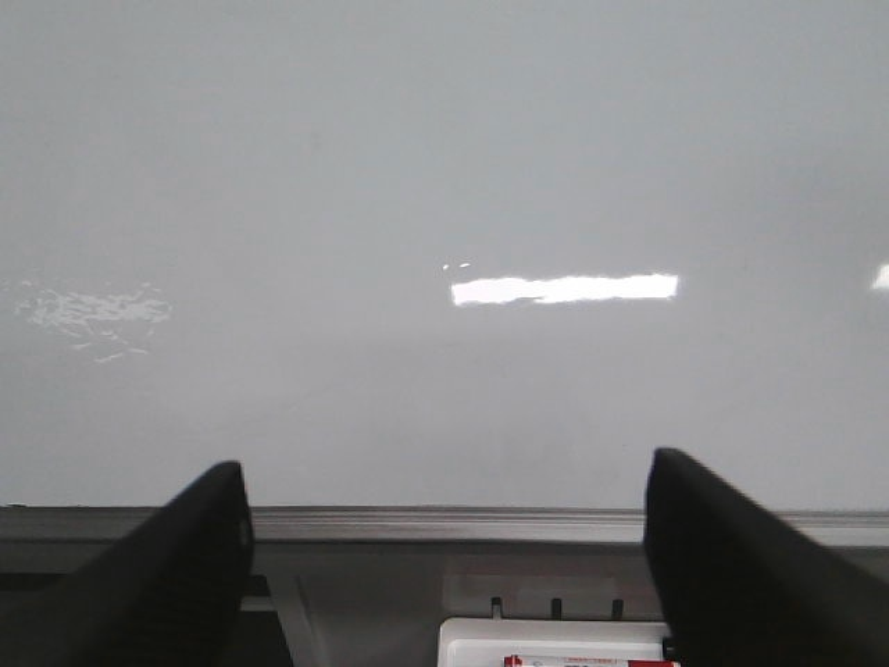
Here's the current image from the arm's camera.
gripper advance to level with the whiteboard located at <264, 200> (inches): 10.7
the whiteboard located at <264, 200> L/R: left
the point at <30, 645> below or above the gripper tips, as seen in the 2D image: below
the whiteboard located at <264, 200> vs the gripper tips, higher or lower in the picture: higher
